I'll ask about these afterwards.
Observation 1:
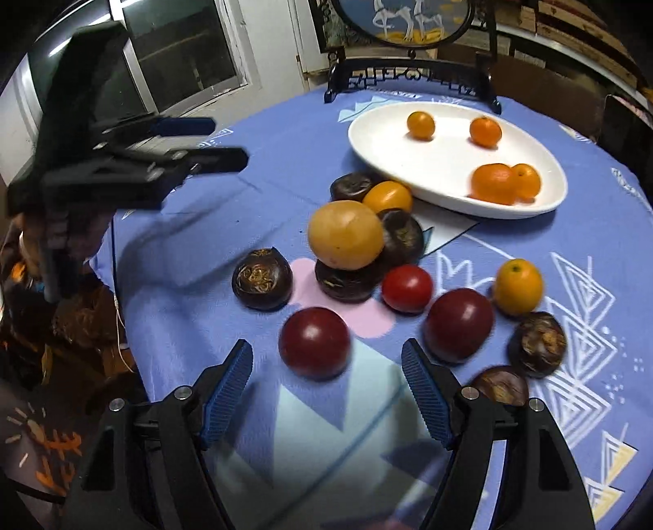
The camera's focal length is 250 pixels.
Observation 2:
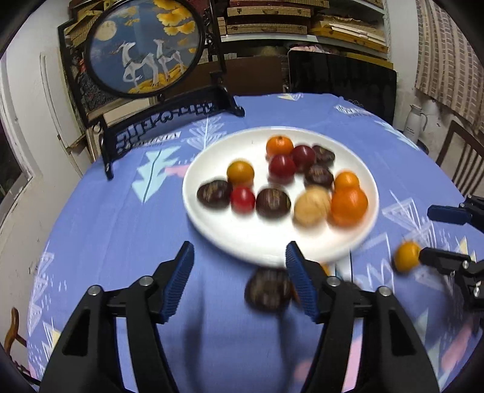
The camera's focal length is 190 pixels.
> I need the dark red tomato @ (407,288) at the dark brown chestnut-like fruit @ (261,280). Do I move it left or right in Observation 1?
left
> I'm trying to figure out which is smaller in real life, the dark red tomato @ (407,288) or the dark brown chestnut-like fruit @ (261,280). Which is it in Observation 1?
dark red tomato
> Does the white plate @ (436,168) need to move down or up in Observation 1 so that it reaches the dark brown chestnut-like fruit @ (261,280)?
down
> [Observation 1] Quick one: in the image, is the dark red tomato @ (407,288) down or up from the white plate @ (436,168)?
down
